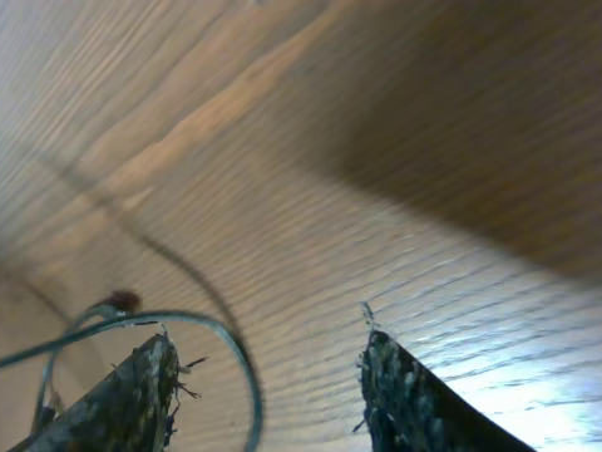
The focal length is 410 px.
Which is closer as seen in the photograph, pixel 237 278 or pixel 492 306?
pixel 492 306

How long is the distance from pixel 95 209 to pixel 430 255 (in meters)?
0.201

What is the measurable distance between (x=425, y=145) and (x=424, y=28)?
4.1cm

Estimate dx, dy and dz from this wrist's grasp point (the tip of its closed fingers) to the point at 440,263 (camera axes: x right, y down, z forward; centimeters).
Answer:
(6.0, -2.1, 5.8)

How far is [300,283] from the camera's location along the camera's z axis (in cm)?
18.0

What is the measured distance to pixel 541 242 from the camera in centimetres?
13.7

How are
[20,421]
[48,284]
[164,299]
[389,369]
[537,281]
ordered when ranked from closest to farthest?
[389,369] < [537,281] < [164,299] < [48,284] < [20,421]

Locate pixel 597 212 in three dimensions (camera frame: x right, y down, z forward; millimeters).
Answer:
(88, -4, 130)

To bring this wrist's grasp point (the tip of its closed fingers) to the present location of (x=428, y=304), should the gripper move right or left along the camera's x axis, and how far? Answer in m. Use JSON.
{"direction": "right", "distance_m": 0.056}

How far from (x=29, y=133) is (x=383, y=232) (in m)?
0.269

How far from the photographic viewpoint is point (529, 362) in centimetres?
14.1

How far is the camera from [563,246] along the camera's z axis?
0.135 m

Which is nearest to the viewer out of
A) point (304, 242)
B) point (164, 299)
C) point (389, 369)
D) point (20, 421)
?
point (389, 369)

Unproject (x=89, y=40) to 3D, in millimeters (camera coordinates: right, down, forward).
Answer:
(-131, -115, 238)

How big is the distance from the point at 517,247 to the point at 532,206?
0.56 inches

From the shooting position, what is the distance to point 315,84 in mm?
170

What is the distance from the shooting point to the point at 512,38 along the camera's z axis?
0.137 meters

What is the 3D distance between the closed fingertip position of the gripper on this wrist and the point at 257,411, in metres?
0.117

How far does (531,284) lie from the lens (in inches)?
5.49

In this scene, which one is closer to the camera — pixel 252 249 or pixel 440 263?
pixel 440 263

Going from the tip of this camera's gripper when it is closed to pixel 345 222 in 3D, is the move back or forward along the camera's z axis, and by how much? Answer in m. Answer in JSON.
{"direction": "forward", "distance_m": 0.074}

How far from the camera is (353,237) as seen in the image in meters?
0.167

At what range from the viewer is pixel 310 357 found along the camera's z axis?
0.180 meters

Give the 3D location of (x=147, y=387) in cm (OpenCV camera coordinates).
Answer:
(-3.0, 3.2, 7.7)

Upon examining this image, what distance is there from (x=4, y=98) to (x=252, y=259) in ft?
0.849

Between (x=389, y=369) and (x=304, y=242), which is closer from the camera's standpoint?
(x=389, y=369)

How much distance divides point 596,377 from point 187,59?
0.209 meters
